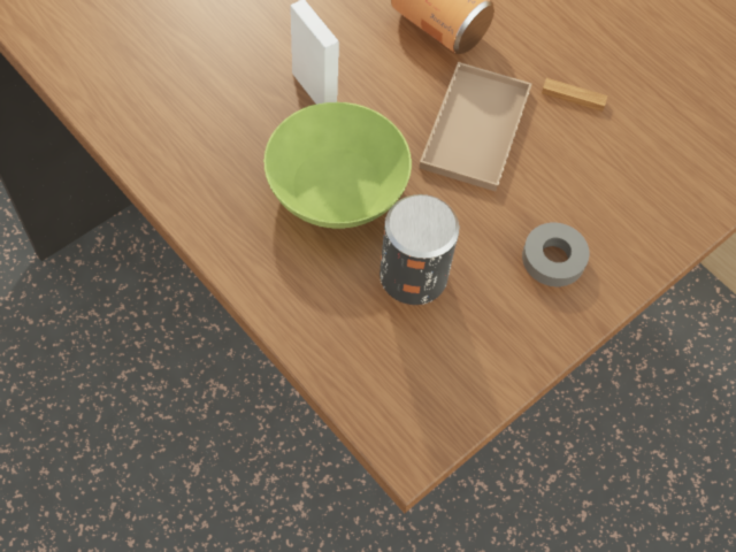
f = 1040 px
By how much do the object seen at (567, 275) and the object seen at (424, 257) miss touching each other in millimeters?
86

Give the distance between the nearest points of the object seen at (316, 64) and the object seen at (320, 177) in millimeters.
21

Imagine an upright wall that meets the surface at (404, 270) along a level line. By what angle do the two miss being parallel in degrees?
0

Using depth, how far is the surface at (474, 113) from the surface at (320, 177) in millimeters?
206

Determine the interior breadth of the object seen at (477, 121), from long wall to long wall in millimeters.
88

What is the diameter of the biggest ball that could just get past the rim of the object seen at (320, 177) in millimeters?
157

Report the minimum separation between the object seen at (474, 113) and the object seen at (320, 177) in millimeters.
29

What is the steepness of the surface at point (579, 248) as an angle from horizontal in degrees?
0

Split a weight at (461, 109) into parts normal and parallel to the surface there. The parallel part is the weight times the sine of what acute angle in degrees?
0

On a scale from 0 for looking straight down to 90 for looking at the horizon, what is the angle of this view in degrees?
29

